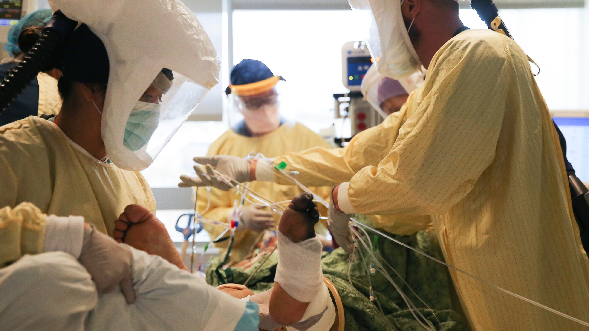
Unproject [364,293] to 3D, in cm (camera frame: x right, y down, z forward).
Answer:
(24, 43, 148)

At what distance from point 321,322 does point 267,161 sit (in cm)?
90

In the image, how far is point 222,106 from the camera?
11.5 ft

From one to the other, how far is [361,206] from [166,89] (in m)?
0.63

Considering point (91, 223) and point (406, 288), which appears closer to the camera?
point (91, 223)

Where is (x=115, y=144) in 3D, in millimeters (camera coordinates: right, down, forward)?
(-457, -54, 1123)

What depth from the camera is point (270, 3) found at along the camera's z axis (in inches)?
152

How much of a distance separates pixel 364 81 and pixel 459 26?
2.94 ft

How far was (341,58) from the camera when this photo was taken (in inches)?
102

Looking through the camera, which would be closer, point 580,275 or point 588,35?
point 580,275

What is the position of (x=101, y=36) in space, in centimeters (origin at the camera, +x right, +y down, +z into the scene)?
(-47, -32, 108)

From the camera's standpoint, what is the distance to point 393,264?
1580mm

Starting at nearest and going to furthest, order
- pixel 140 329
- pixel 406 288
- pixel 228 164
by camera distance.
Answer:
pixel 140 329
pixel 406 288
pixel 228 164

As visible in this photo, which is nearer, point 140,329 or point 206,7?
point 140,329

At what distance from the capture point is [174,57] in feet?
3.54

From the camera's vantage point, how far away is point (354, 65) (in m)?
2.55

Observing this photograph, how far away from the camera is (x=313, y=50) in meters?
3.75

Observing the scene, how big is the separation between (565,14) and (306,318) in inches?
159

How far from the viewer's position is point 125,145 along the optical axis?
45.6 inches

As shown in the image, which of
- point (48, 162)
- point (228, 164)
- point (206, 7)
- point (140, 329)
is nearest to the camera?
point (140, 329)

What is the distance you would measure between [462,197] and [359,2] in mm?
902

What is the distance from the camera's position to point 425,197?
115 centimetres

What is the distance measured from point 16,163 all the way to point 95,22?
1.24 feet
